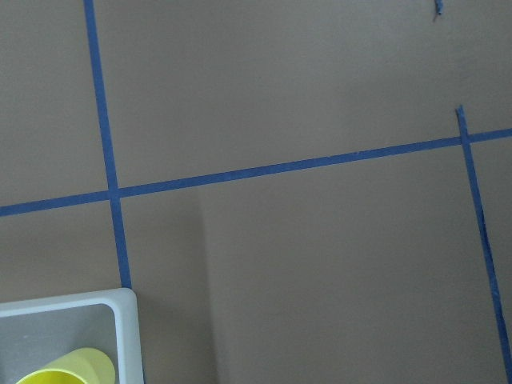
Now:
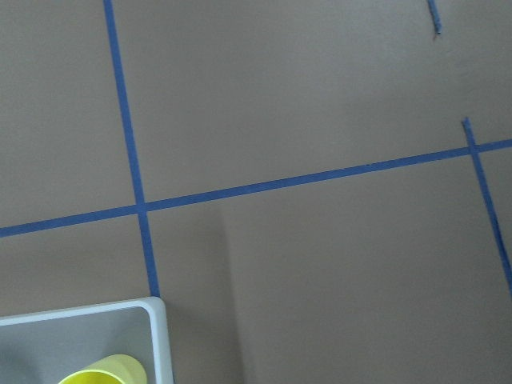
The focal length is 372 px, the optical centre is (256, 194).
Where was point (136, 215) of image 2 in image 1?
[108, 201]
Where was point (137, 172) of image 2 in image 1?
[109, 155]
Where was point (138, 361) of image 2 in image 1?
[106, 355]
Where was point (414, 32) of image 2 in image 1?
[411, 11]
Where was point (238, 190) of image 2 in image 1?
[217, 176]
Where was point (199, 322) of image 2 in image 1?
[174, 315]
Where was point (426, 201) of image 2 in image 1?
[414, 192]
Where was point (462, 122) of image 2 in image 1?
[456, 110]
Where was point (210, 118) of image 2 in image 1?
[189, 98]
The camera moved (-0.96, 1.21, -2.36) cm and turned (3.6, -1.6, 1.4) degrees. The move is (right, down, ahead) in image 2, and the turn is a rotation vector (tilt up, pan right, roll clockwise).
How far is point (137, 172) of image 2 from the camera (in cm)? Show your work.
Same point in image 1: (109, 155)
Lens distortion: small
With the camera's turn undone = (109, 155) rotated by (-3.6, 1.6, -1.4) degrees = (121, 182)
Shift in x = 121 - 137 = -16 px
Pixels from centre = 121 - 256 = -135 px
Depth = (focal length * move right - pixels from centre * move ahead) / shift = (372 * (-0.96) - (-135) * (-2.36)) / (-16) = (-357.12 - 318.6) / (-16) = -675.72 / (-16) = 42.2 cm
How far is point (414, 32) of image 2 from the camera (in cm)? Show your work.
Same point in image 1: (411, 11)
Lens distortion: small
With the camera's turn undone = (411, 11) rotated by (-3.6, 1.6, -1.4) degrees = (414, 34)
Shift in y = 34 - 32 = 2 px, too small to triangulate
Depth by eye ≈ 47.0 cm
